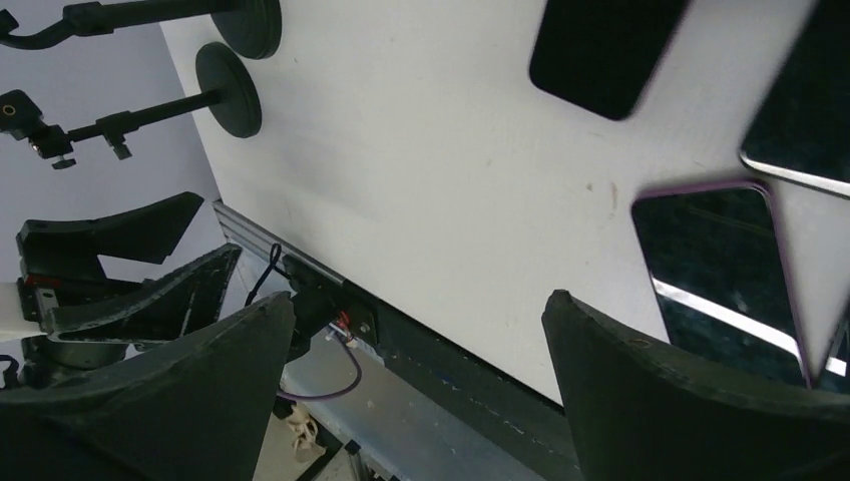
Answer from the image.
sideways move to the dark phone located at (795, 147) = 17.6 centimetres right.
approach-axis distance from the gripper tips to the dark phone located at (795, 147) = 8.3 centimetres.
